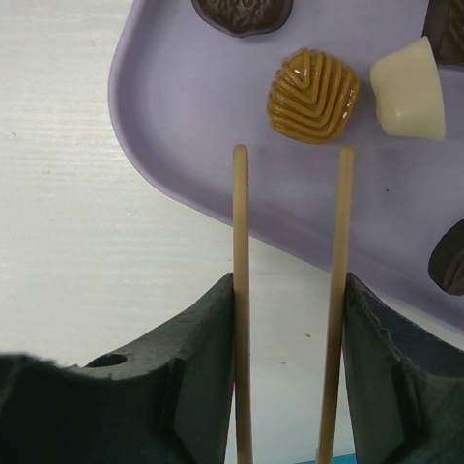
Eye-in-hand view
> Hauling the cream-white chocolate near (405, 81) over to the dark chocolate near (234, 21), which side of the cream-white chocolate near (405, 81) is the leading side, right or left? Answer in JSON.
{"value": "left"}
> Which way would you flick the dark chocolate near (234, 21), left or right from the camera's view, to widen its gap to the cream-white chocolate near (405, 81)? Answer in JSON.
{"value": "left"}
